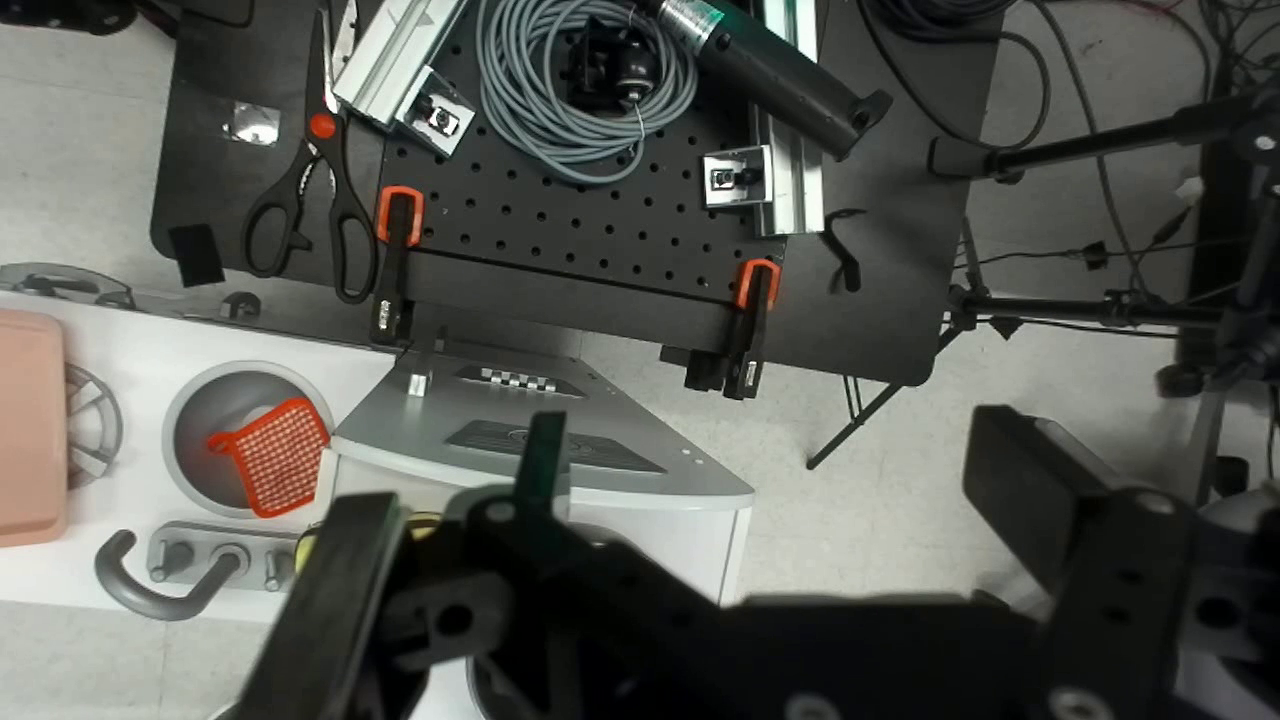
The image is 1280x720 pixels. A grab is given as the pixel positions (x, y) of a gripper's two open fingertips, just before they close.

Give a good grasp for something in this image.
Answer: [[723, 324], [769, 335]]

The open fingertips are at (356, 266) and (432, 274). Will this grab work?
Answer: Yes

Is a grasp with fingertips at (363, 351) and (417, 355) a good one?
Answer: No

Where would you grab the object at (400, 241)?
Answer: [[369, 262], [423, 267]]

